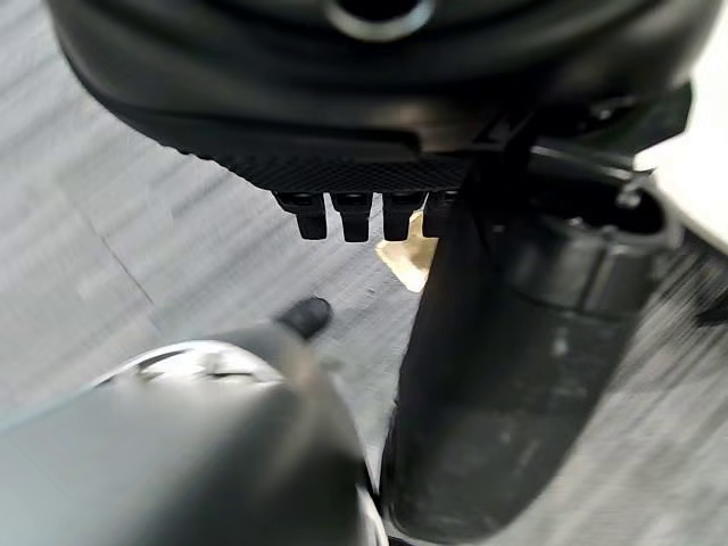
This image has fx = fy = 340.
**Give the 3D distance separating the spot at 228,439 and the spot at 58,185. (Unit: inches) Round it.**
about 30 inches

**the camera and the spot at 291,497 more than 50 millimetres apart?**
yes

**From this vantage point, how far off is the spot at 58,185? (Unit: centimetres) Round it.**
about 61 centimetres

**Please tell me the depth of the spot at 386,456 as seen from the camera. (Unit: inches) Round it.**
about 3 inches

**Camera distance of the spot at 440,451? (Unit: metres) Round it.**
about 0.06 metres

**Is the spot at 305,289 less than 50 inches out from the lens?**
yes

